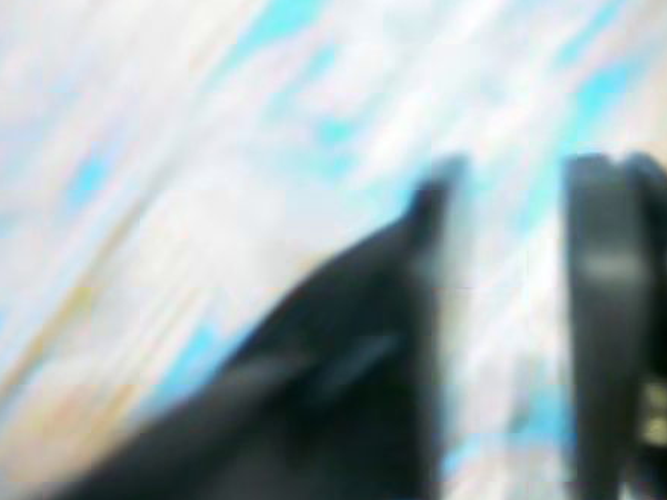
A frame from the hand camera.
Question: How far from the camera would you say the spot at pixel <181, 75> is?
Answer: 8.0 inches

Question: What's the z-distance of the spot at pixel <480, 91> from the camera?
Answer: 7.6 inches

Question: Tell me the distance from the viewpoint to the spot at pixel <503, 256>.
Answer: 7.3 inches

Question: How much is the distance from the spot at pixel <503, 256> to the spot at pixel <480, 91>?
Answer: 1.6 inches

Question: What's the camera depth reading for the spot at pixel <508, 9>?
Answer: 7.8 inches

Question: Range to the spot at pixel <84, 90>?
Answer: 8.0 inches

